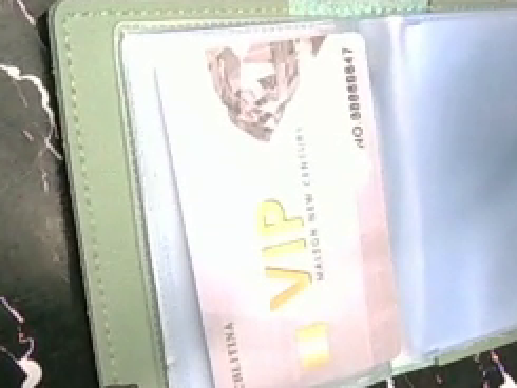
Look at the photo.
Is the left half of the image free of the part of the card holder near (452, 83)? Yes.
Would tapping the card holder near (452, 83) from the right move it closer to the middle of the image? Yes.
